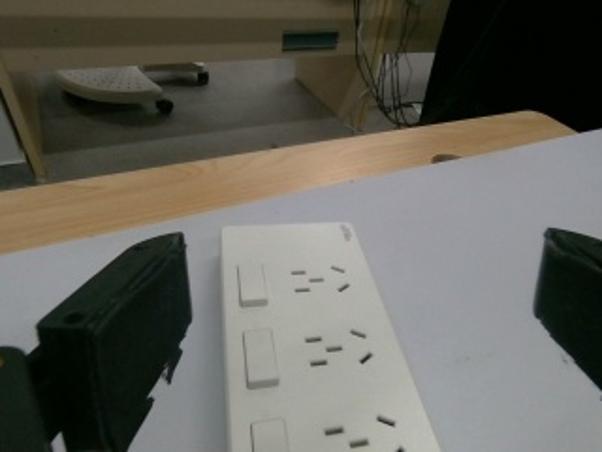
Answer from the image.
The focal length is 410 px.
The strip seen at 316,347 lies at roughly 0.198 meters from the camera.
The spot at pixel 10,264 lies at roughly 0.248 meters from the camera.
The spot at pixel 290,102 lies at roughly 1.895 meters from the camera.
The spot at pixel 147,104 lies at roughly 1.732 meters from the camera.
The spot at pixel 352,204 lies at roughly 0.328 meters from the camera.
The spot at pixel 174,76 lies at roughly 1.959 meters from the camera.
